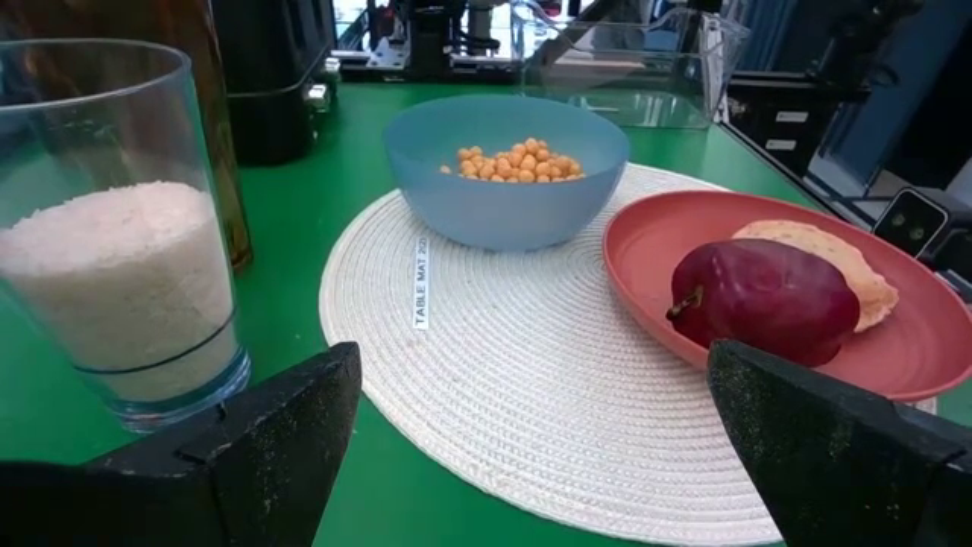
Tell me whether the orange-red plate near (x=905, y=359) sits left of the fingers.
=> no
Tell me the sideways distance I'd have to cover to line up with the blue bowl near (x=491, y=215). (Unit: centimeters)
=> 1.1cm to the left
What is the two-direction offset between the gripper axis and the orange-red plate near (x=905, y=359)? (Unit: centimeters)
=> 21.2cm to the right and 7.4cm down
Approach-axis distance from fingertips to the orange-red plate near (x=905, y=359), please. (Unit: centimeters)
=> 13.4cm
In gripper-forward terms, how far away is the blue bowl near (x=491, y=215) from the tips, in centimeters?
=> 20.1cm
